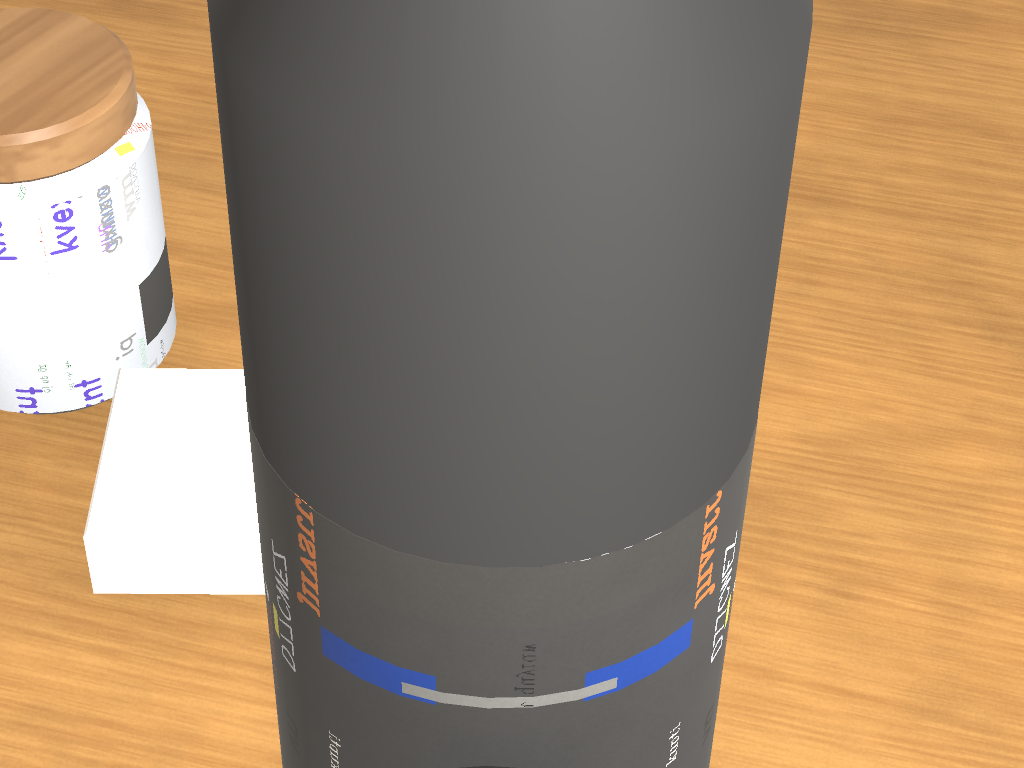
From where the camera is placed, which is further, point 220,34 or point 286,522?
point 286,522

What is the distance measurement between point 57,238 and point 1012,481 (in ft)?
0.873

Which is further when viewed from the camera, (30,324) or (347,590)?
(30,324)

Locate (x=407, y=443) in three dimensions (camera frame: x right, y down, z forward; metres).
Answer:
(-0.016, 0.009, 0.292)

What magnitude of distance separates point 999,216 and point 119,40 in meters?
0.285

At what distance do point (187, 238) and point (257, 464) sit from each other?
0.974ft

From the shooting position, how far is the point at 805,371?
57.5 centimetres

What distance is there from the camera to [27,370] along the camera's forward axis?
536 mm

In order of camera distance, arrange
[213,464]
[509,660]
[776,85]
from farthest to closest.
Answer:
1. [213,464]
2. [509,660]
3. [776,85]

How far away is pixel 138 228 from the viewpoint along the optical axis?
0.529 m

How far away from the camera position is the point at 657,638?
1.086 ft

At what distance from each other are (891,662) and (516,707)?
7.50 inches

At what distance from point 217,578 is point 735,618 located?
133 mm

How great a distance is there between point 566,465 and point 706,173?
0.052m

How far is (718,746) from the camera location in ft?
1.554

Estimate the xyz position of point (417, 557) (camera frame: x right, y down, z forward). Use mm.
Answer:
(-15, 27, 308)

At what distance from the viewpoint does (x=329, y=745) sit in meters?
0.356

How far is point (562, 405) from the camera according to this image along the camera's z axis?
11.19 inches

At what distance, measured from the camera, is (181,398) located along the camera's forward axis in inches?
20.80

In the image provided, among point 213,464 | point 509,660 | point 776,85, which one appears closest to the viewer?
point 776,85

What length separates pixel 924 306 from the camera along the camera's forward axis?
598 millimetres

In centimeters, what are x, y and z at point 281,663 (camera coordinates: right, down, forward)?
(-4.2, 5.1, 36.1)

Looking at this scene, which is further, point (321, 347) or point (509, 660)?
point (509, 660)
